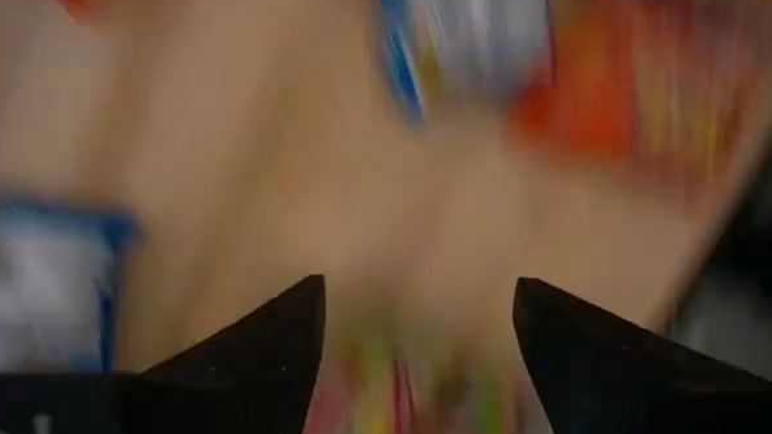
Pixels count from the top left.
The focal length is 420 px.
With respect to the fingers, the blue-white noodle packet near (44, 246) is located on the left.
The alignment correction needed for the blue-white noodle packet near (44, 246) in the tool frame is 20.0 cm left and 3.7 cm down.
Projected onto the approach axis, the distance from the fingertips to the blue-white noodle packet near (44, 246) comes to 11.7 cm.
